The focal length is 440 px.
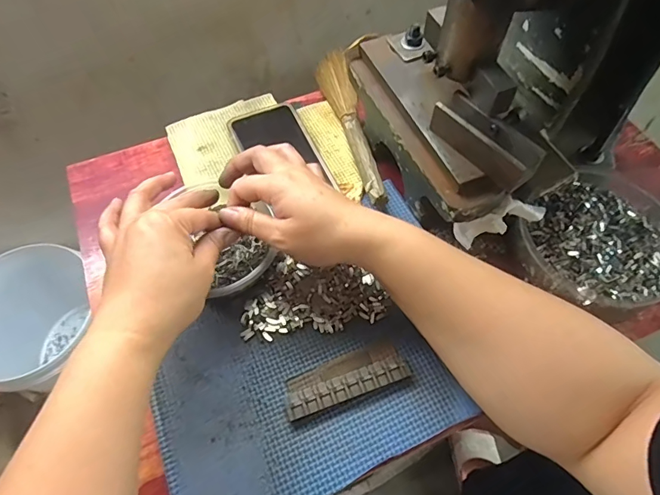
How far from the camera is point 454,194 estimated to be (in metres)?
0.359

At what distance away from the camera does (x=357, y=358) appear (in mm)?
356

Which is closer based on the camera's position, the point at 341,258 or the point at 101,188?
the point at 341,258

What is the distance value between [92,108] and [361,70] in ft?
1.389

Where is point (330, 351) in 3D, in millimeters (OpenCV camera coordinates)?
(0, 86, 360)

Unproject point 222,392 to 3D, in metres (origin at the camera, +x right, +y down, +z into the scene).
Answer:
(-0.085, 0.115, 0.346)

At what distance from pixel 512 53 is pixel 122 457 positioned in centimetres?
45.0

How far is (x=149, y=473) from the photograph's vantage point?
1.071 ft

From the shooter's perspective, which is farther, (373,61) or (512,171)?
(373,61)

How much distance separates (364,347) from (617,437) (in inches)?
7.07

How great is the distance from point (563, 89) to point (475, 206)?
0.138 m

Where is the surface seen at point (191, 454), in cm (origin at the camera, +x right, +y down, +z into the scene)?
(-10.3, 15.3, 32.5)

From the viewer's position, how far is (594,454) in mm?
291

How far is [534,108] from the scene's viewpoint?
0.403 m

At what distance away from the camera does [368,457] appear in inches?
12.94

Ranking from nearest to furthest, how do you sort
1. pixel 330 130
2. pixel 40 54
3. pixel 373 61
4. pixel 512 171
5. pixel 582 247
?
pixel 512 171 → pixel 582 247 → pixel 373 61 → pixel 330 130 → pixel 40 54

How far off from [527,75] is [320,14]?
1.070ft

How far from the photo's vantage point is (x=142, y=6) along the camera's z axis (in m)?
0.543

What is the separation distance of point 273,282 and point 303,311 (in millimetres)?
39

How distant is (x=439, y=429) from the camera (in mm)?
332

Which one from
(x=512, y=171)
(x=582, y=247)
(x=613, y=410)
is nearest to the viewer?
(x=613, y=410)

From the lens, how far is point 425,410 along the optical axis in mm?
338

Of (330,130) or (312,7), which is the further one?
(312,7)
